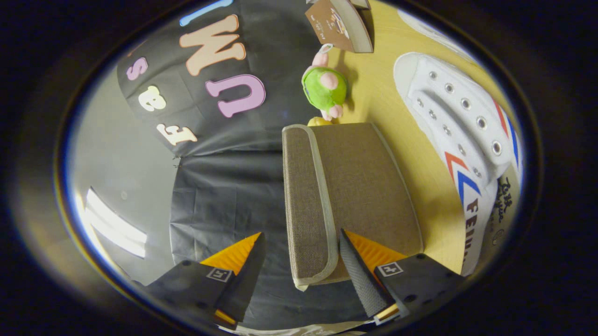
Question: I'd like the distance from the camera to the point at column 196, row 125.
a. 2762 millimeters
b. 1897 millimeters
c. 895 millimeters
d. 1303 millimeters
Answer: c. 895 millimeters

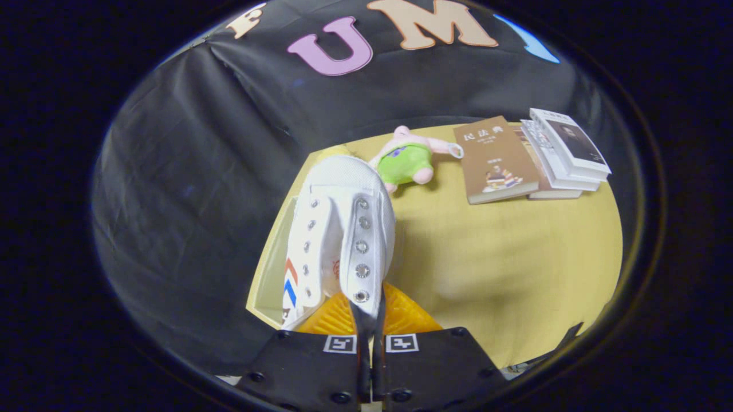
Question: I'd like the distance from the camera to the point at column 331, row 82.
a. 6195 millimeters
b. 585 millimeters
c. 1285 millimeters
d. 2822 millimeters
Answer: b. 585 millimeters

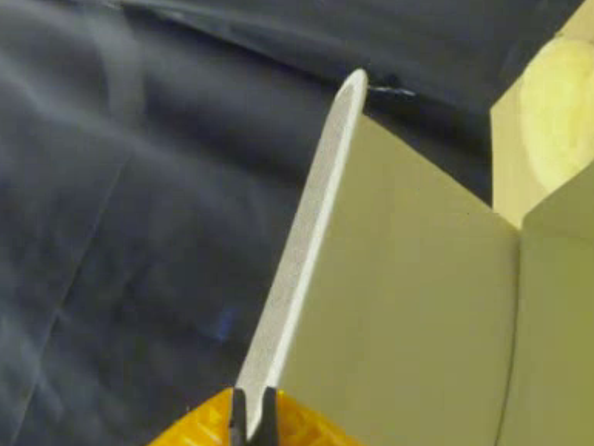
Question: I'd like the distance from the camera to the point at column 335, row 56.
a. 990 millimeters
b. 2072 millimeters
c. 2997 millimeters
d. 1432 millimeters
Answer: a. 990 millimeters

